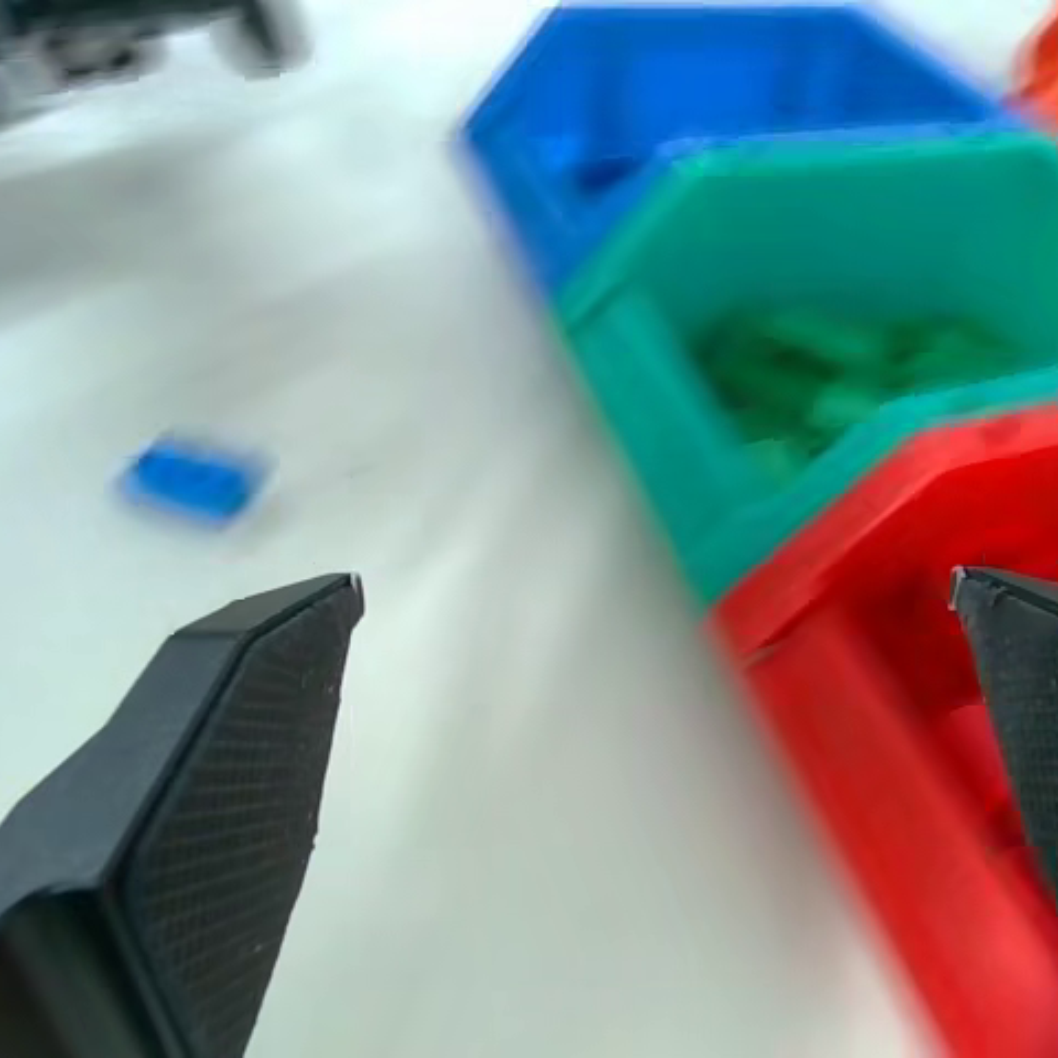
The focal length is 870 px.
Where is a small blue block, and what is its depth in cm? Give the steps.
Position in the image: (195, 479)
Opposite edges: (135, 462), (252, 496)
Apparent span = √((252 − 135)² + (496 − 462)²) = 122 px
Physical span ≈ 3.1 cm
Depth = focal length × physical span ÷ apparent span = 870 × 3.1 ÷ 122 = 22.1 cm
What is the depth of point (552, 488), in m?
0.26
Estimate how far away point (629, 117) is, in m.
0.35
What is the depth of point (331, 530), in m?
0.24
